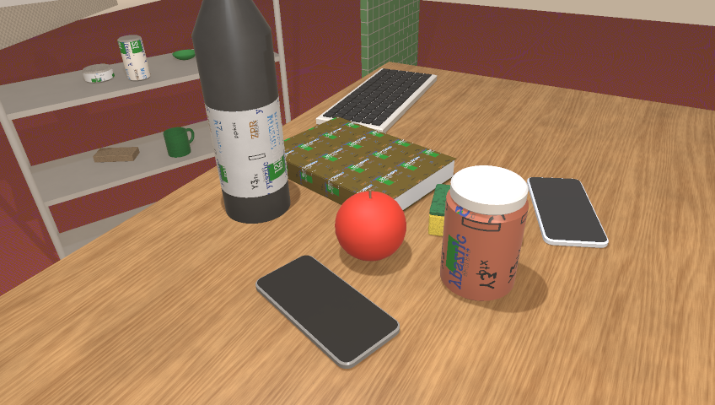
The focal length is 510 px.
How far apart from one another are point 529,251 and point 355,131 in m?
0.348

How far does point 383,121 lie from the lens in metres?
0.884

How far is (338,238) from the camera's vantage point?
570mm

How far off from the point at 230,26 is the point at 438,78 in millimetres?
660

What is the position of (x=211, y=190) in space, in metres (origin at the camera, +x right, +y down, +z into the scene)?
(-0.211, -0.018, 0.733)

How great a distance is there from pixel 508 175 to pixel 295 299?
0.250 meters

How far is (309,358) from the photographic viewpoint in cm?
47.2

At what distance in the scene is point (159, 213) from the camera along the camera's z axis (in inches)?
26.91

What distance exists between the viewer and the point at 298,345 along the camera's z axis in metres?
0.485

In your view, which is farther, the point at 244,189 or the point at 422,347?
the point at 244,189

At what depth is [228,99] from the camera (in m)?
0.568

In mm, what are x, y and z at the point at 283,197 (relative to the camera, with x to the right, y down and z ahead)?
(-97, -6, 667)

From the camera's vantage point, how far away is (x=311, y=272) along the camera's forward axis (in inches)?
22.15

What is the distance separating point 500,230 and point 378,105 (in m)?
0.526

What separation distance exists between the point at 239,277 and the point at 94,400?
0.184 m

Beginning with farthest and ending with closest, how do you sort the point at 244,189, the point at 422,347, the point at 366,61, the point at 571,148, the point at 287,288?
the point at 366,61
the point at 571,148
the point at 244,189
the point at 287,288
the point at 422,347

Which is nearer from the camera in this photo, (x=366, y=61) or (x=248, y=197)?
(x=248, y=197)

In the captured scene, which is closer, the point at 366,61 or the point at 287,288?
the point at 287,288

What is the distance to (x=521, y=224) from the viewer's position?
0.484m

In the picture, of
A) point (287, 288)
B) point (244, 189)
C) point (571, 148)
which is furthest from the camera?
point (571, 148)

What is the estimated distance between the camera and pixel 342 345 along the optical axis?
473 mm

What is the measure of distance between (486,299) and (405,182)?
212mm

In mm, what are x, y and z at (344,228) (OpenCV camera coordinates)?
(-14, 28, 554)
